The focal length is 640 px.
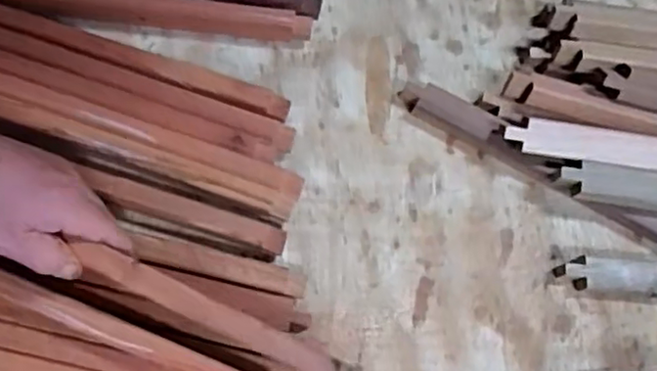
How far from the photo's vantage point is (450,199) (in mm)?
597

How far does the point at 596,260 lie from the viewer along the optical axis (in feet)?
1.875

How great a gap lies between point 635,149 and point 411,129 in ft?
0.617

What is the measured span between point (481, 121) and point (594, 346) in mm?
212

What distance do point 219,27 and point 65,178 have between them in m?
0.236

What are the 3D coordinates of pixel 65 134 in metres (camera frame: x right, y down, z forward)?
(-0.229, -0.044, 0.539)

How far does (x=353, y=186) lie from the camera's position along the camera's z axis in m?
0.585

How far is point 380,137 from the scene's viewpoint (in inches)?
23.88

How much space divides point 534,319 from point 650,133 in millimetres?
190

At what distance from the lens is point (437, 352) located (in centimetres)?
55.2

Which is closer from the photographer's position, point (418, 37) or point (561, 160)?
point (561, 160)

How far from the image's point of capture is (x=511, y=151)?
0.592 meters

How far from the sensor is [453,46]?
64.4cm

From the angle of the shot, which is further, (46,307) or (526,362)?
(526,362)

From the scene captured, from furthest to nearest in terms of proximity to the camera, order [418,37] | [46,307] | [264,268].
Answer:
[418,37] > [264,268] > [46,307]

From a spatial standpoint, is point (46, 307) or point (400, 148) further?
point (400, 148)

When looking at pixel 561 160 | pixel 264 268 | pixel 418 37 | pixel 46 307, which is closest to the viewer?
pixel 46 307

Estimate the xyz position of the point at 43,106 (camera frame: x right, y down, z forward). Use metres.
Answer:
(-0.250, -0.070, 0.540)

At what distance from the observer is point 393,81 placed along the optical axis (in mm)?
627

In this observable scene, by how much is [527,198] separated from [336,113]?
18.8cm

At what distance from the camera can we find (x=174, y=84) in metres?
0.557

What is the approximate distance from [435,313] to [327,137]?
0.596 feet

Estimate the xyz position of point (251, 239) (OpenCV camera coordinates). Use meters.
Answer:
(-0.065, 0.045, 0.534)
